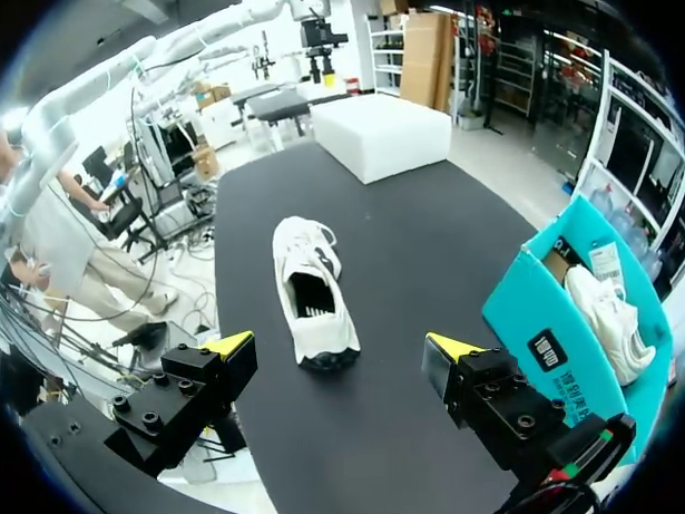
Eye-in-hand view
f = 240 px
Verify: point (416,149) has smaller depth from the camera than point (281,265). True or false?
False.
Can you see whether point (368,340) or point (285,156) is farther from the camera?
Point (285,156).
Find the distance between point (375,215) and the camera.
19.8 inches.
